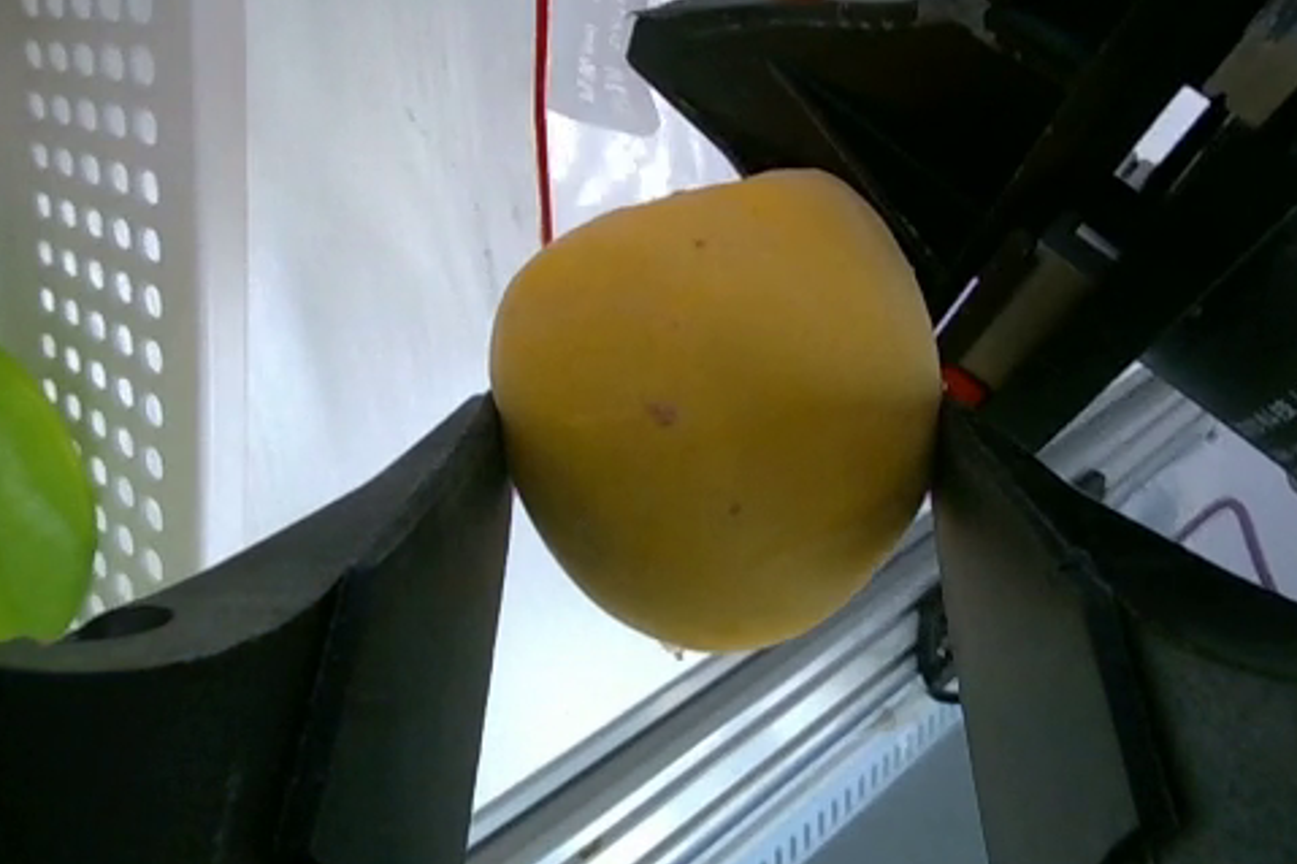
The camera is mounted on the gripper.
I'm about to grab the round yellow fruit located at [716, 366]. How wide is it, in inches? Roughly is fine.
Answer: 2 in
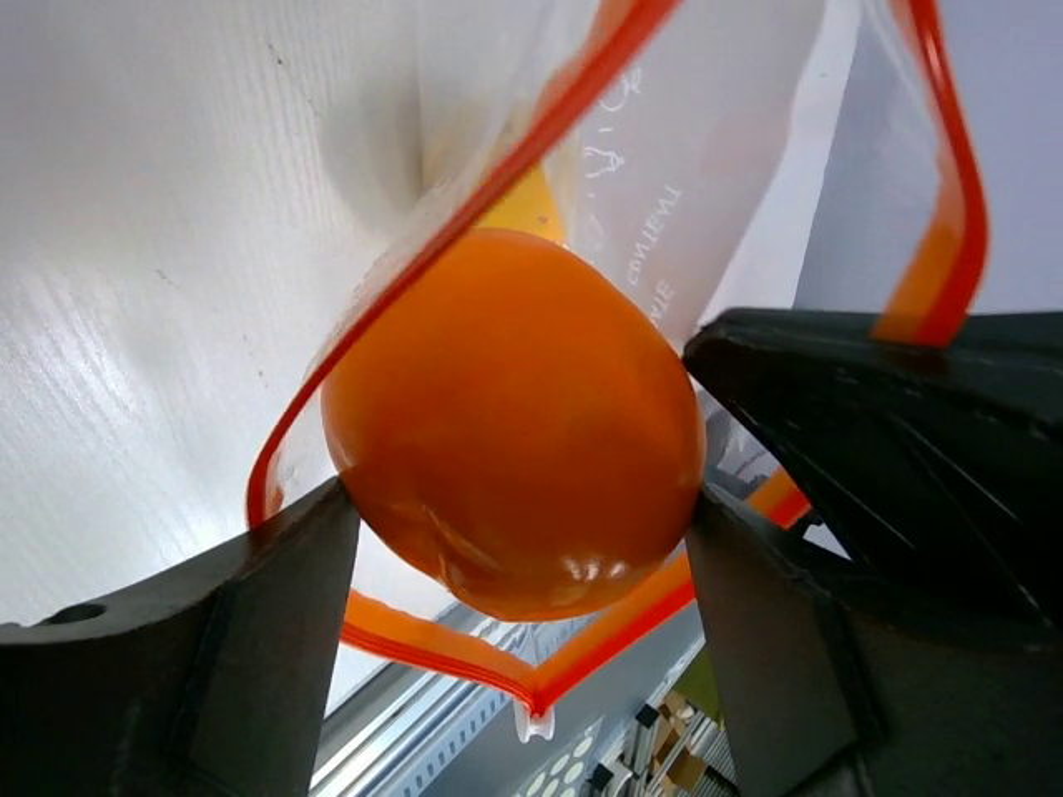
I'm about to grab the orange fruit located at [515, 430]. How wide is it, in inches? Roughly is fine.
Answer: 3 in
